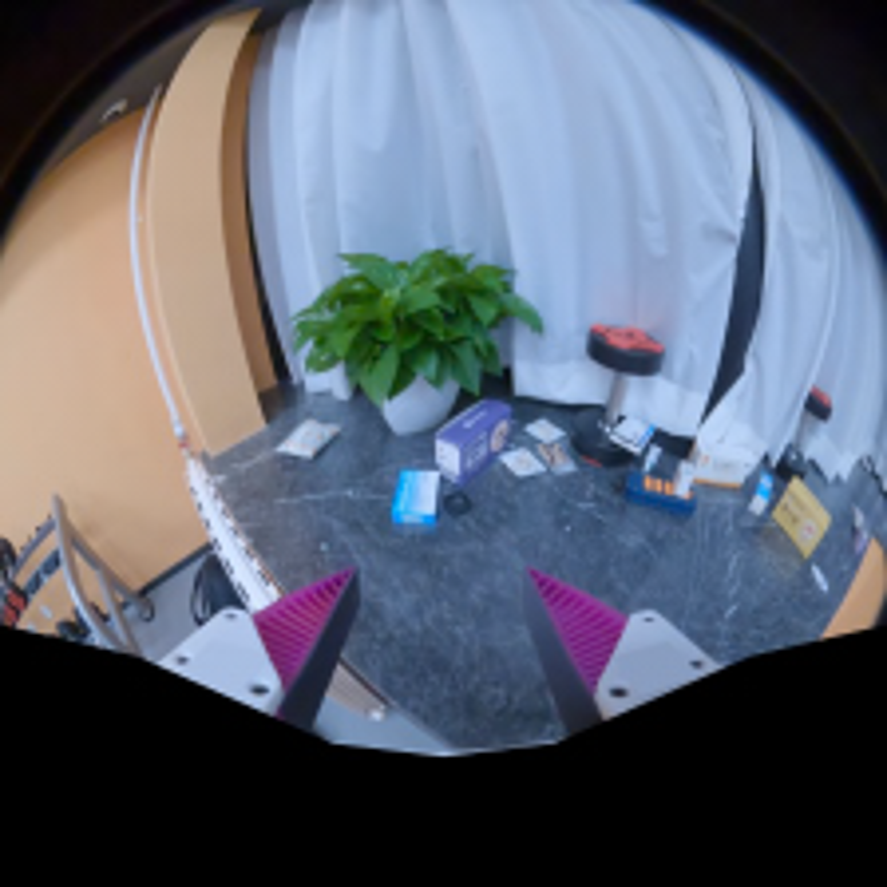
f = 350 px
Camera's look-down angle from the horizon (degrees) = 37
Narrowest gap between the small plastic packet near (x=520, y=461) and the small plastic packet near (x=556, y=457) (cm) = 2
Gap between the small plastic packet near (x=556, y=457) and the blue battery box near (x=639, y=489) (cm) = 11
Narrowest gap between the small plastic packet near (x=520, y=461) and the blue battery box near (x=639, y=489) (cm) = 17
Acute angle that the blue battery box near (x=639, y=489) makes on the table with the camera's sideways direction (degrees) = 27
